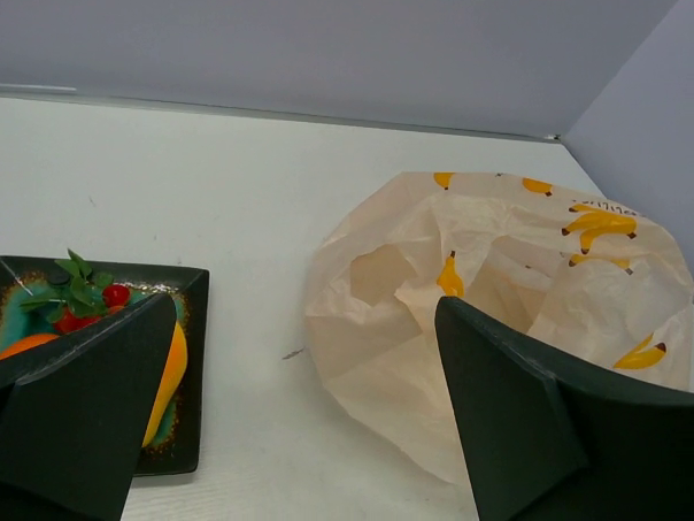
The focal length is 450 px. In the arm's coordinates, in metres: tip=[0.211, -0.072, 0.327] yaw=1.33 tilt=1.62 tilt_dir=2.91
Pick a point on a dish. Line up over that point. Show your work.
Dish: pixel (191, 453)
Where the gripper would land: (221, 512)
Offset right in the picture ≈ -0.033 m
Offset up in the picture ≈ 0.038 m
Picture right, in the arm's axes = (cos(yaw), sin(yaw)) = (cos(1.33), sin(1.33)) = (0.238, 0.971)
Picture up, in the arm's axes = (-sin(yaw), cos(yaw)) = (-0.971, 0.238)
Move = offset right × picture right + offset up × picture up = -0.033 × (0.238, 0.971) + 0.038 × (-0.971, 0.238) = (-0.045, -0.023) m
Target = tip + move = (0.211, -0.072) + (-0.045, -0.023) = (0.166, -0.095) m
Distance to move = √((-0.045)² + (-0.023)²) = 0.051 m
Lined up to begin with (within 0.02 m)? 0.051 ≥ 0.02, so no
